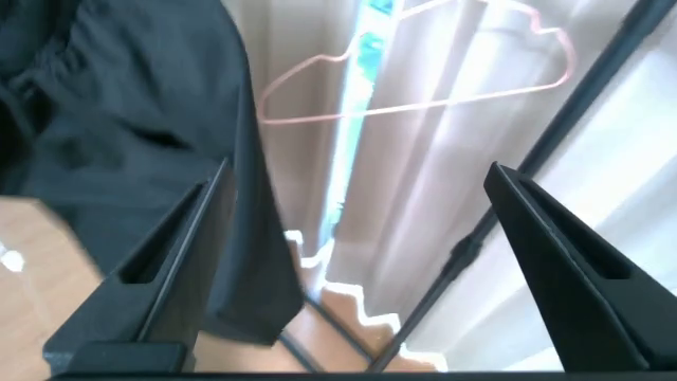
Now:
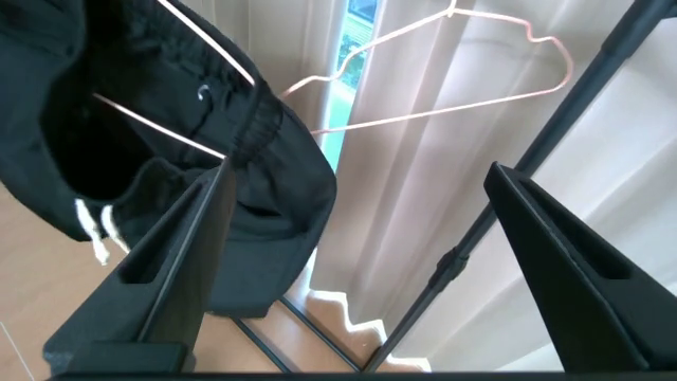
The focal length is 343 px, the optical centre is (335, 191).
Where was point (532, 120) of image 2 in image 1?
[551, 109]
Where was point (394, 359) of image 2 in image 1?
[407, 353]
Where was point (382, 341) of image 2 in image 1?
[394, 334]
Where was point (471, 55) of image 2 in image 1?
[489, 43]
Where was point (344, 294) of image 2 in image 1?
[360, 287]
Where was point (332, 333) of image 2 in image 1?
[348, 326]
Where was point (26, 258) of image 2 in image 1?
[58, 243]
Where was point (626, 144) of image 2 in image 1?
[650, 133]
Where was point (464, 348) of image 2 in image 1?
[479, 344]
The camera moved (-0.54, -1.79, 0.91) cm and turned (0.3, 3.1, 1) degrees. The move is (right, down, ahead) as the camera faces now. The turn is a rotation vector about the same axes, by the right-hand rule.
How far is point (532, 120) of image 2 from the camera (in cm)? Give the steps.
Same point in image 1: (551, 109)
Lens distortion: small
Without the rotation = (551, 109) rotated by (-0.3, -3.1, -1) degrees = (524, 110)
Shift in y = 110 - 120 = -10 px
Pixels from centre = 110 - 191 = -81 px
Depth = (focal length · move down - pixels from centre · move ahead) / shift = (343 · (-1.79) - (-81) · 0.91) / (-10) = (-613.97 - (-73.71)) / (-10) = -540.26 / (-10) = 54.0 cm
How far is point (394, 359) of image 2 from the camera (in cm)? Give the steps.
Same point in image 1: (407, 353)
Lens distortion: small
Without the rotation = (407, 353) rotated by (-0.3, -3.1, -1) degrees = (391, 352)
Shift in y = 352 - 359 = -7 px, too small to triangulate
Depth by eye ≈ 119.7 cm
